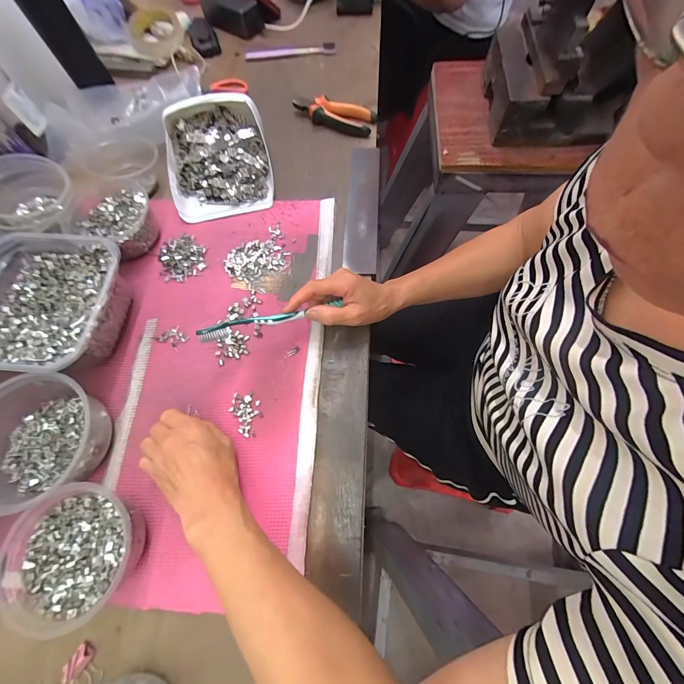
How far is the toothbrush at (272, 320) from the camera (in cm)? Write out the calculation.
Edges: (196, 335), (343, 301)
Physical size across the view ≈ 17.5 cm
Size in pixels = √((343 − 196)² + (335 − 301)²) = 151 px
Focal length ≈ 320 px
Depth = focal length × physical size ÷ size in pixels = 320 × 17.5 ÷ 151 = 37.1 cm
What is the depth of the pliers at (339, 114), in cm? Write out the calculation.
Edges: (292, 100), (373, 124)
Physical size across the view ≈ 14.9 cm
Size in pixels = √((373 − 292)² + (124 − 100)²) = 84 px
Depth = focal length × physical size ÷ size in pixels = 320 × 14.9 ÷ 84 = 56.8 cm
